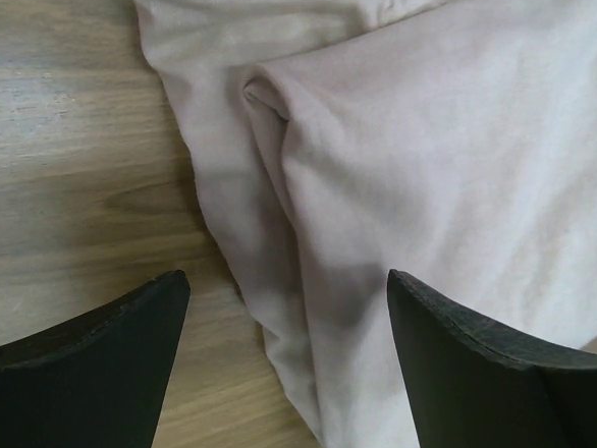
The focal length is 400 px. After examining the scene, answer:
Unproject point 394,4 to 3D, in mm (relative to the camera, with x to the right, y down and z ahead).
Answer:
(34, -77, 140)

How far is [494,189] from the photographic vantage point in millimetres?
163

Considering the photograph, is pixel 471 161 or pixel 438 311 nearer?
pixel 438 311

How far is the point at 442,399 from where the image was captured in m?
0.094

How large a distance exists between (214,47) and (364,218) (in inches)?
3.05

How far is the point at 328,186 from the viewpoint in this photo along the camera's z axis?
0.133m

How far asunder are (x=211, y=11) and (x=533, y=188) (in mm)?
148

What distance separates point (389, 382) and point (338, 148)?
10.4 cm

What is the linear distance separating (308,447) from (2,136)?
194mm

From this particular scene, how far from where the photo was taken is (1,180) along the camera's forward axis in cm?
12.4

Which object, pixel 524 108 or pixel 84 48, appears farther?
pixel 524 108

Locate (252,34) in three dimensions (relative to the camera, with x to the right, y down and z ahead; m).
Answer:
(-0.016, -0.065, 0.138)

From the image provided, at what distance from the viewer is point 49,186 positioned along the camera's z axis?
0.130 m

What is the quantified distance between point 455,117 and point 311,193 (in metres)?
0.061

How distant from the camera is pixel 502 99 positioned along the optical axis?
0.150m

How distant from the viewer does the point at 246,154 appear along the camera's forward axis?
149 millimetres

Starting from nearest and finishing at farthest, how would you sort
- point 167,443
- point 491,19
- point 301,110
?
point 301,110 < point 491,19 < point 167,443

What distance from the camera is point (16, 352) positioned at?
7.5cm

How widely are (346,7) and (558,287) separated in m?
0.166

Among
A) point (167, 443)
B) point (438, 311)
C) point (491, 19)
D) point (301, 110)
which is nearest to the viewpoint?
point (438, 311)

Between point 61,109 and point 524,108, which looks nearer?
point 61,109

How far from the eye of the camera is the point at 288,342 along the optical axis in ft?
0.562

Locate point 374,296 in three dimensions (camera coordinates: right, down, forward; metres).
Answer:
(0.029, 0.028, 0.153)
